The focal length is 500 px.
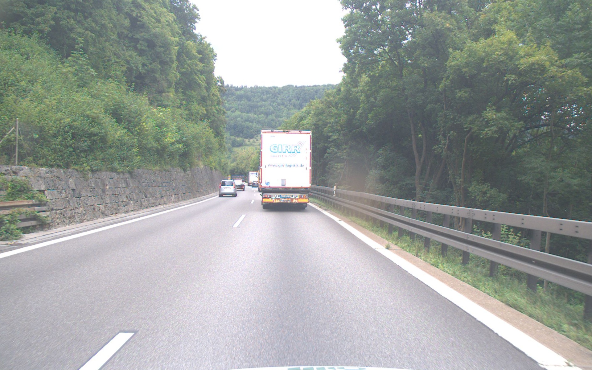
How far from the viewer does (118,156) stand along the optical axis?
21.9 m

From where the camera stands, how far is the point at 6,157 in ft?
45.8

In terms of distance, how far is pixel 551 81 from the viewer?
48.4 ft

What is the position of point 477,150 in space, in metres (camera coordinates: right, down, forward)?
(7.66, -1.28, 21.55)

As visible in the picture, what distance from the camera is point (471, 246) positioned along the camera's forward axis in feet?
28.4

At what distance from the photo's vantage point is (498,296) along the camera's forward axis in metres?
7.27

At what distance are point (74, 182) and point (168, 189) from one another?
47.6ft

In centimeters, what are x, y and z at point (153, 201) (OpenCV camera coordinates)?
(-787, 99, 2657)

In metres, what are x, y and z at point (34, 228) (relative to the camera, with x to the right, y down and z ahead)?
(-7.18, 1.18, 13.46)

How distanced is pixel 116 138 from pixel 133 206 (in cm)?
296

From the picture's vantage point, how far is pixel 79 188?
55.7 ft

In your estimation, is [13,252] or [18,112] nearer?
[13,252]

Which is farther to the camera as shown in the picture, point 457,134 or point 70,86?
point 457,134

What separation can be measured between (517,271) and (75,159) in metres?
15.1

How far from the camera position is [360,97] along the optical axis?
3681 cm

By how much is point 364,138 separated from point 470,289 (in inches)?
1526

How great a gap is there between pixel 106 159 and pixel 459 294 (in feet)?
56.0

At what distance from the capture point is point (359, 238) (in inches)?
558

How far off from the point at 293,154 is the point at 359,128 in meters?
22.3

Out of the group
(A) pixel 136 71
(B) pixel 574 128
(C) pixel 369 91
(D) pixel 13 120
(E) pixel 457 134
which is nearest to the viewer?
(D) pixel 13 120

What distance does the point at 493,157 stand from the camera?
20.4m

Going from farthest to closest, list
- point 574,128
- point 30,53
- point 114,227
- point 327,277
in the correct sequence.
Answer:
point 574,128 → point 30,53 → point 114,227 → point 327,277

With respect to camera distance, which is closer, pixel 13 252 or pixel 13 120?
pixel 13 252
